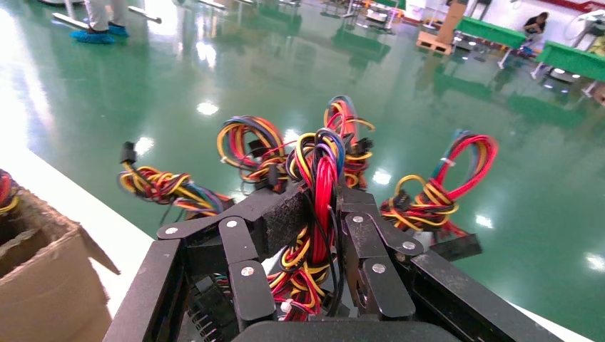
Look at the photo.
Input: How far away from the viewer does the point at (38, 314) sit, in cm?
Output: 32.1 cm.
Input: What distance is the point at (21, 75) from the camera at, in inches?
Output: 81.7 in.
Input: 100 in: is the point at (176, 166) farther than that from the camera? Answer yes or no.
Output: No.
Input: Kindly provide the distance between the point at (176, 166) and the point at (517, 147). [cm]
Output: 270.9 cm.
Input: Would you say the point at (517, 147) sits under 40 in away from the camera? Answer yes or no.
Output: No.
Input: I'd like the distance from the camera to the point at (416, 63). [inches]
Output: 147.2 in.
